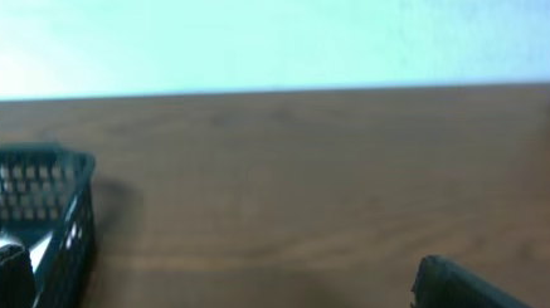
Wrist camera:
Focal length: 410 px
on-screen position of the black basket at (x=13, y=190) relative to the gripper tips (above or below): Above.
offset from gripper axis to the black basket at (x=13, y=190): Left 19 centimeters, down 13 centimeters.
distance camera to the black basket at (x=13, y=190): 37 centimeters.
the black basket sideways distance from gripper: Left 19 centimeters.
